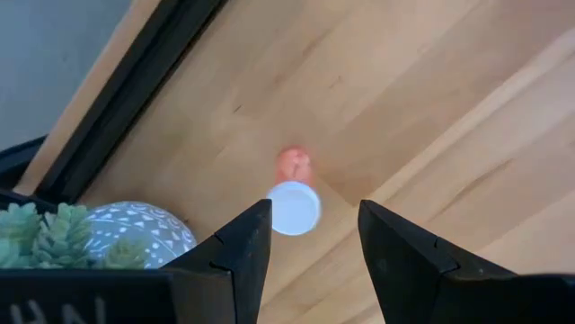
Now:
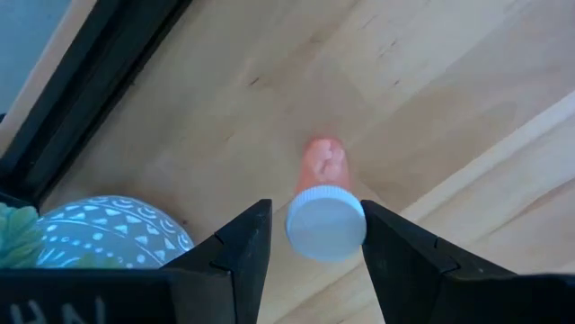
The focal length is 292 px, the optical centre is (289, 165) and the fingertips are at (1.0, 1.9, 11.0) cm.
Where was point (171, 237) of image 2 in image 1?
[176, 231]
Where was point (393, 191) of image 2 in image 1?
[350, 188]
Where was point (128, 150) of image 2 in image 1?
[142, 165]
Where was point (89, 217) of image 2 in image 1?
[115, 216]
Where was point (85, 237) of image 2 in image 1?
[114, 230]
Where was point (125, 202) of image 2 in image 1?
[140, 206]
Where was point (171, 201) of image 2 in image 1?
[175, 204]
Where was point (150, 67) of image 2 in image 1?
[159, 99]
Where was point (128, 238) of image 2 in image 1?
[145, 231]
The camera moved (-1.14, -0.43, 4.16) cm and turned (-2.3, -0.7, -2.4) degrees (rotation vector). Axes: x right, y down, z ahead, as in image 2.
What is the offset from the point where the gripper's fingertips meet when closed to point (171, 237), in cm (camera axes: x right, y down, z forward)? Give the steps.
In image 1: (176, 231)
Lens distortion: small
With the camera's turn undone = (176, 231) rotated by (2.3, 0.7, 2.4) degrees = (179, 214)
Shift in y = 214 − 237 = -23 px
Pixels from centre = 214 − 165 = 49 px
Depth = (focal length × move down − pixels from centre × move ahead) ÷ shift = (292 × (-0.43) − 49 × 4.16) ÷ (-23) = (-125.56 − 203.84) ÷ (-23) = -329.4 ÷ (-23) = 14.3 cm
Right of the camera = (x − centre x) × depth ÷ focal length = (171 − 289) × 14.3 ÷ 292 = -5.8 cm
Down from the camera = (y − centre y) × depth ÷ focal length = (237 − 165) × 14.3 ÷ 292 = 3.5 cm
Offset = (right, down, depth) − fingertips = (-5.8, 3.5, 14.3) − (1.0, 1.9, 11.0) = (-6.8, 1.6, 3.3) cm
Between the fingers? no
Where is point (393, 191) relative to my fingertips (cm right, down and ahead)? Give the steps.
In image 1: (350, 188)
Lens distortion: small
With the camera's turn undone = (350, 188) rotated by (2.3, 0.7, 2.4) degrees = (353, 179)
Shift in x = 353 − 393 = -40 px
Pixels from centre = 353 − 289 = 64 px
Depth = (focal length × move right − pixels from centre × move ahead) ÷ shift = (292 × (-1.14) − 64 × 4.16) ÷ (-40) = (-332.88 − 266.24) ÷ (-40) = -599.12 ÷ (-40) = 15.0 cm
Right of the camera = (x − centre x) × depth ÷ focal length = (393 − 289) × 15.0 ÷ 292 = 5.3 cm
Down from the camera = (y − centre y) × depth ÷ focal length = (191 − 165) × 15.0 ÷ 292 = 1.3 cm
Offset = (right, down, depth) − fingertips = (5.3, 1.3, 15.0) − (1.0, 1.9, 11.0) = (4.3, -0.6, 4.0) cm
Between the fingers? no
